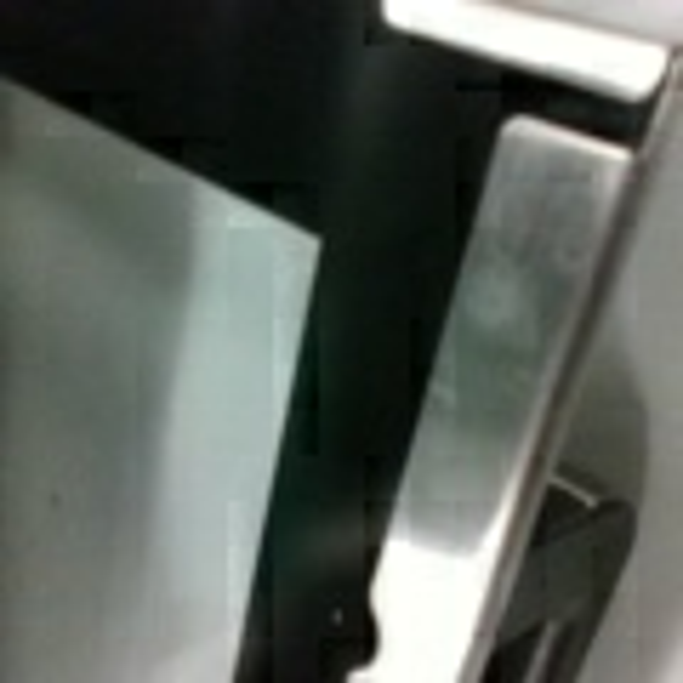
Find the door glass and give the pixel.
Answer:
(128, 429)

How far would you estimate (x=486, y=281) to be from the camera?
0.240 feet

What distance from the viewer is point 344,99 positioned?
0.080 meters

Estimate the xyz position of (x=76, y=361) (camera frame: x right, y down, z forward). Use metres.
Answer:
(-0.065, -0.002, 0.191)

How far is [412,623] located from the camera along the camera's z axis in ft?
0.285

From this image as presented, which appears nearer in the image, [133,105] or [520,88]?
[520,88]

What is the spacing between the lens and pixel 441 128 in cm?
7.4

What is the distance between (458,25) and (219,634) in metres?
0.151

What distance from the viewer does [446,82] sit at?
0.072 m

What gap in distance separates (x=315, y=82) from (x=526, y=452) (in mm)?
40

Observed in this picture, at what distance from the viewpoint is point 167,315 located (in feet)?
0.567

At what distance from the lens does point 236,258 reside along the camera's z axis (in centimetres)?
15.9

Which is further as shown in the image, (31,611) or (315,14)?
(31,611)

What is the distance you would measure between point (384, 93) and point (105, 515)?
15.0 cm

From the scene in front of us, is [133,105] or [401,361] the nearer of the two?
[401,361]

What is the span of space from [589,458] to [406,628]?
5.3 cm

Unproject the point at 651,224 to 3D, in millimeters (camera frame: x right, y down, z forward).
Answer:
(39, -20, 119)

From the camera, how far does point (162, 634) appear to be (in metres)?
0.200
